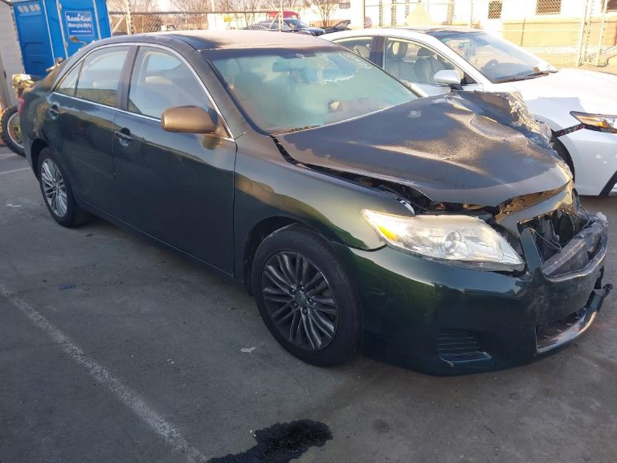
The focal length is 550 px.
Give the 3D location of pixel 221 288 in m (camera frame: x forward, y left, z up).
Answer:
(3.93, 0.62, -0.41)

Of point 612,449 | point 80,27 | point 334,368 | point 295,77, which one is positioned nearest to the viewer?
point 612,449

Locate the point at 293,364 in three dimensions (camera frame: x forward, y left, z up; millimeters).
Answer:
(3029, 82, -729)

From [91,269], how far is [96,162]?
2.70 ft

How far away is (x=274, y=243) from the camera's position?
2908 mm

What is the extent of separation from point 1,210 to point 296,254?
4.26 metres

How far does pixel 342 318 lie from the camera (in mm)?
2671

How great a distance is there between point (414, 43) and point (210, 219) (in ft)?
11.8

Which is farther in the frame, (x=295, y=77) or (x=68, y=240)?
(x=68, y=240)

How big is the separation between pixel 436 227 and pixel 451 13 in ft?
72.2

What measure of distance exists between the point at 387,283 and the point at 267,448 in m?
0.90

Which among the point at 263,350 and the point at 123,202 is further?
the point at 123,202

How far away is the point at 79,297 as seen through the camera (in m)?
3.83

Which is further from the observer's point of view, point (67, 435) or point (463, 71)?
point (463, 71)

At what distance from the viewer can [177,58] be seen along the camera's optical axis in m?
3.56

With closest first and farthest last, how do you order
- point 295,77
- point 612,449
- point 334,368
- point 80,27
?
point 612,449 → point 334,368 → point 295,77 → point 80,27

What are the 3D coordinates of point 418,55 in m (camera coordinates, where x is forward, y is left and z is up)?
(5.81, -1.16, 1.85)

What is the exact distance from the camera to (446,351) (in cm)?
253

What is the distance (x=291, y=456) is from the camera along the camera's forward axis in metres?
2.40

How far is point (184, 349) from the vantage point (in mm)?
3206

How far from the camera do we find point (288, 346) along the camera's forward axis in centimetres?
304

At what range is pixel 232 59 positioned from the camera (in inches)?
138

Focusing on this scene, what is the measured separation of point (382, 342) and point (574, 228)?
1.28m
